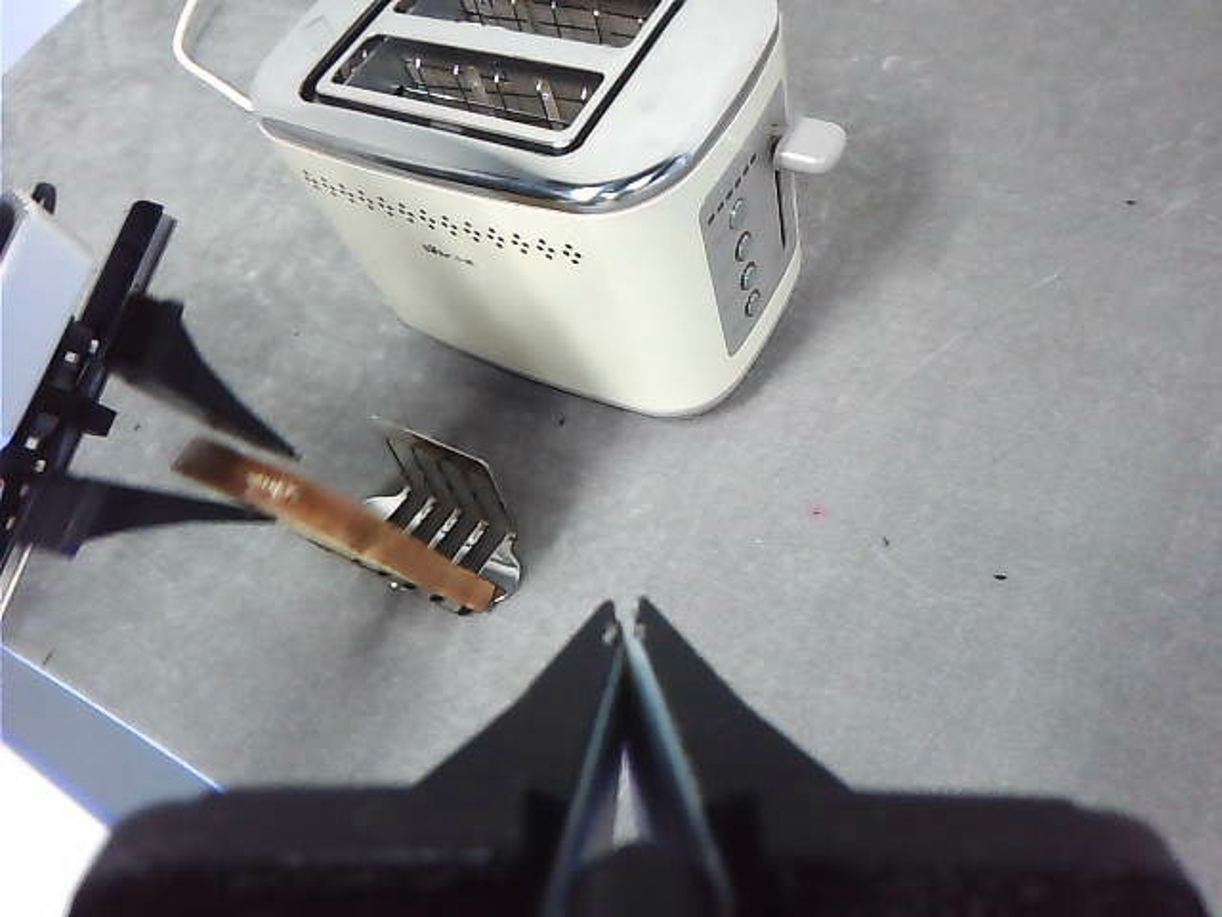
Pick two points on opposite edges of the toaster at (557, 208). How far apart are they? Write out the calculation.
Physical span: about 24.4 cm
Edge pixels: (319, 208), (795, 208)
Span in the image = 795 - 319 = 476 px
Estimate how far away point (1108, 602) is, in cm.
38.9
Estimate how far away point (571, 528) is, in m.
0.47
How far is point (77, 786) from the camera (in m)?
0.47
